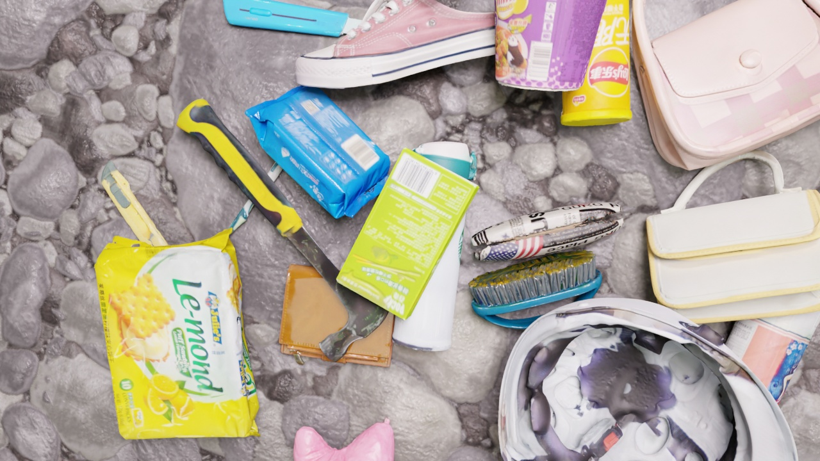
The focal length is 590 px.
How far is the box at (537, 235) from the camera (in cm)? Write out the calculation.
Edge pixels: (471, 245), (620, 213)
True size parallel to the image plane ≈ 16.4 cm
Size in pixels = √((620 − 471)² + (245 − 213)²) = 152 px
Depth = focal length × true size ÷ size in pixels = 590 × 16.4 ÷ 152 = 63.7 cm
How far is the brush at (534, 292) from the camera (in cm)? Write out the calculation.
Edge pixels: (473, 310), (600, 272)
True size parallel to the image plane ≈ 14.5 cm
Size in pixels = √((600 − 473)² + (310 − 272)²) = 133 px
Depth = focal length × true size ÷ size in pixels = 590 × 14.5 ÷ 133 = 64.3 cm
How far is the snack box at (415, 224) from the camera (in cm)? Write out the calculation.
Edge pixels: (441, 166), (372, 302)
True size parallel to the image plane ≈ 15.7 cm
Size in pixels = √((441 − 372)² + (302 − 166)²) = 153 px
Depth = focal length × true size ÷ size in pixels = 590 × 15.7 ÷ 153 = 60.5 cm
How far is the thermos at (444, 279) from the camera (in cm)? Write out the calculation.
Edge pixels: (448, 141), (423, 350)
True size parallel to the image plane ≈ 23.2 cm
Size in pixels = √((448 − 423)² + (350 − 141)²) = 210 px
Depth = focal length × true size ÷ size in pixels = 590 × 23.2 ÷ 210 = 65.2 cm
